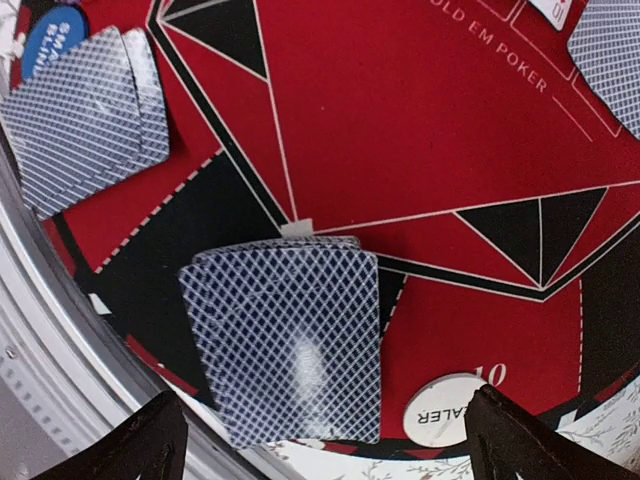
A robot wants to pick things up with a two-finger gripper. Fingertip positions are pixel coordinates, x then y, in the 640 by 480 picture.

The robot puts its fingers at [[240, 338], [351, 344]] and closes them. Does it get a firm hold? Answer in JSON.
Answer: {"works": false, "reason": "too_narrow"}

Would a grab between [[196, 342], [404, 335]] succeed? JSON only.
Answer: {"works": true}

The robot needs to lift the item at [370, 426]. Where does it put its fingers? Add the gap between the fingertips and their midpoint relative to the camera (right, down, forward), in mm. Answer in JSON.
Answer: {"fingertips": [[177, 269], [398, 273]], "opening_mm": 87, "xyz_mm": [-15, 13, 127]}

